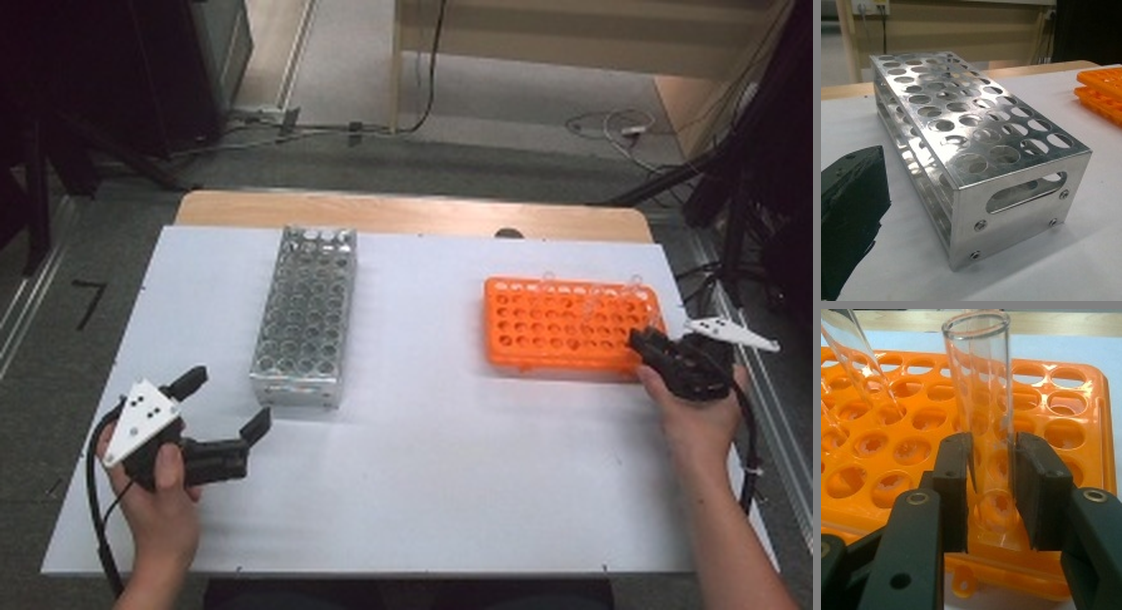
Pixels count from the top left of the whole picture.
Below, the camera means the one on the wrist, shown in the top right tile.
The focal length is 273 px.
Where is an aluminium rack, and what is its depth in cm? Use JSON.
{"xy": [977, 132], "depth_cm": 19.1}
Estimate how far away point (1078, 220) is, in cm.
23.1
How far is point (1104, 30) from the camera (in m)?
1.380
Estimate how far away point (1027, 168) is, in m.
0.163
